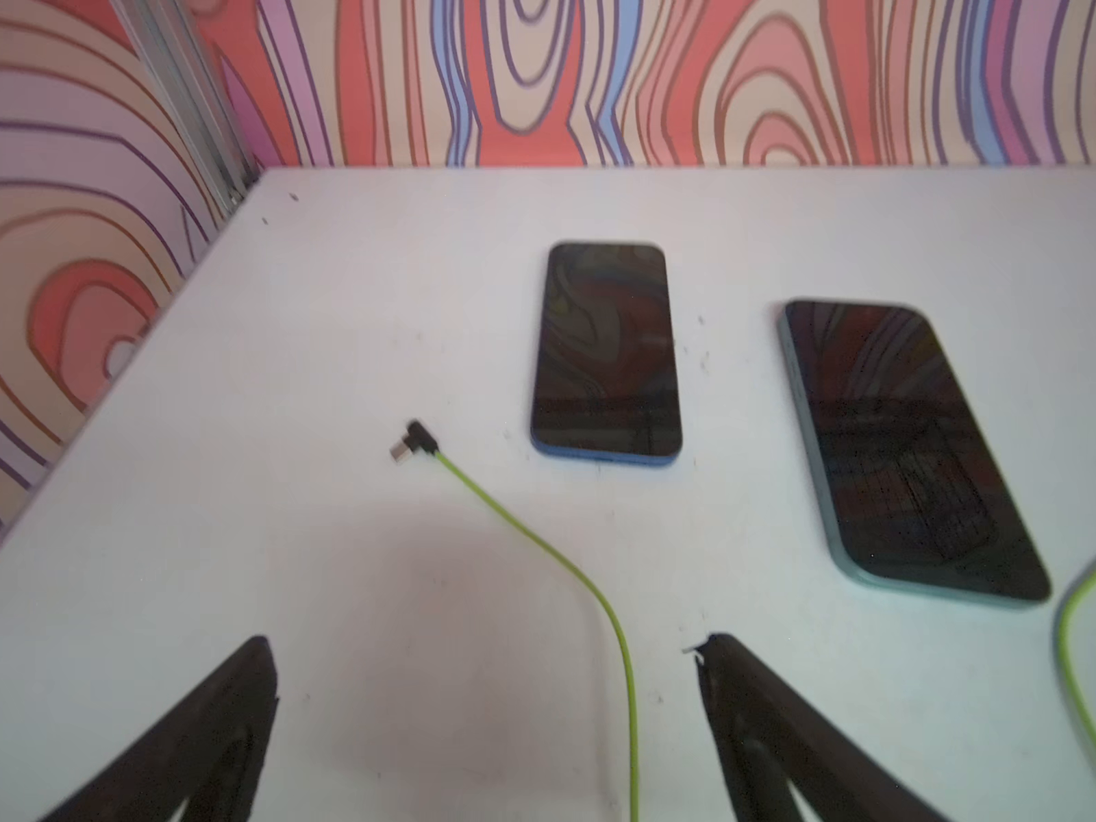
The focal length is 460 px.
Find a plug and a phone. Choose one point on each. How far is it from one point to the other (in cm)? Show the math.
Plug: pixel (418, 440), depth ≈ 22.2 cm
Phone: pixel (920, 518), depth ≈ 18.0 cm
Difference in the image plane ≈ 20.5 cm
Depth difference = 22.2 - 18.0 = 4.2 cm
Distance = √(difference in the image plane² + depth difference²) = √(20.5² + 4.2²) = 20.9 cm
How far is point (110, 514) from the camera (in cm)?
21.4
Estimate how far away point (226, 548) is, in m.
0.200
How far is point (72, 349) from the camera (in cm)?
29.5
